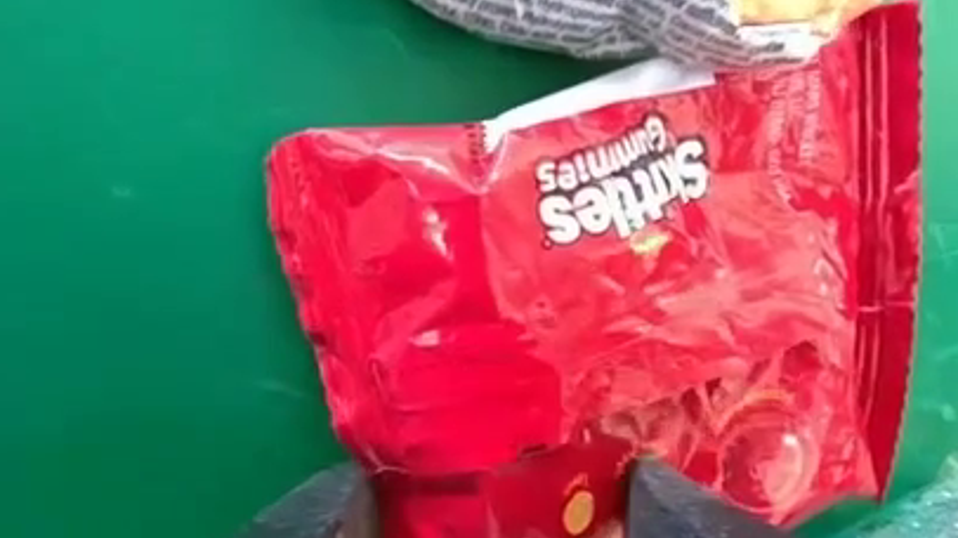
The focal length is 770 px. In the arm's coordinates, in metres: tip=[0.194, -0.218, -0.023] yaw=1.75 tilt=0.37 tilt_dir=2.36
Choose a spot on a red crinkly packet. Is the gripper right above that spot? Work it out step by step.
Red crinkly packet: pixel (605, 357)
Spot straight below the gripper: (509, 502)
Error right in the image: about 0.003 m
Error up in the image: about 0.024 m
Image right, in the arm's axes = (cos(yaw), sin(yaw)) = (cos(1.75), sin(1.75)) = (-0.178, 0.984)
Image up, in the arm's axes = (-sin(yaw), cos(yaw)) = (-0.984, -0.178)
Move = error right * image right + error up * image up = 0.003 * (-0.178, 0.984) + 0.024 * (-0.984, -0.178) = (-0.024, -0.001) m
New position = tip + move = (0.194, -0.218) + (-0.024, -0.001) = (0.170, -0.219) m
Distance to move = sqrt((-0.024)^2 + (-0.001)^2) = 0.024 m
Lined up (within 0.02 m)? 0.024 >= 0.02, so no
